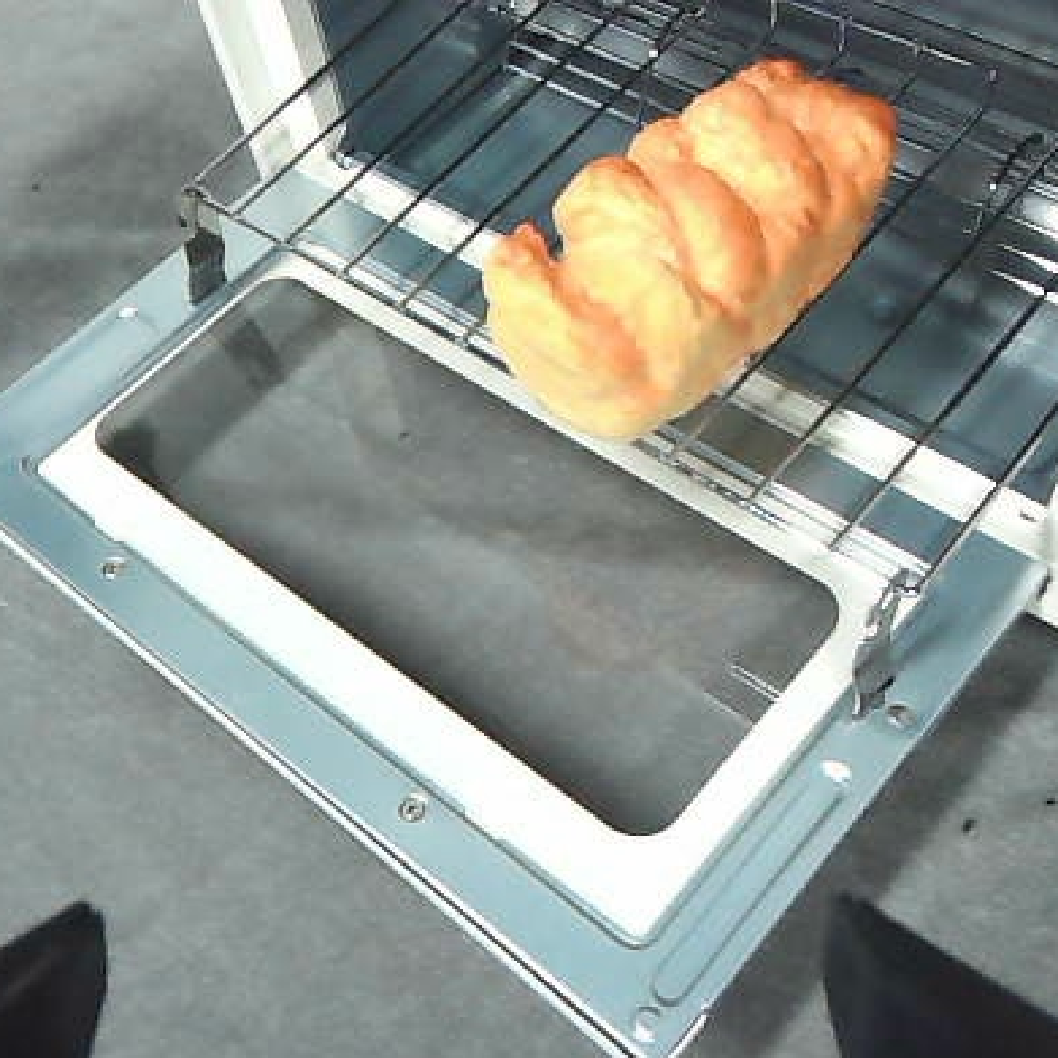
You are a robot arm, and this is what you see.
In the real world, the longest dimension of the bread is about 10.0 cm.
To fit around the bread, the fingers should spread 5.4 cm.
In the real scene, the bread at (702, 236) and the cream-white boxy Toshiba toaster oven at (599, 683) are separated by 13.7 cm, point to point.
Of the two, the bread and the cream-white boxy Toshiba toaster oven, the farther is the cream-white boxy Toshiba toaster oven.
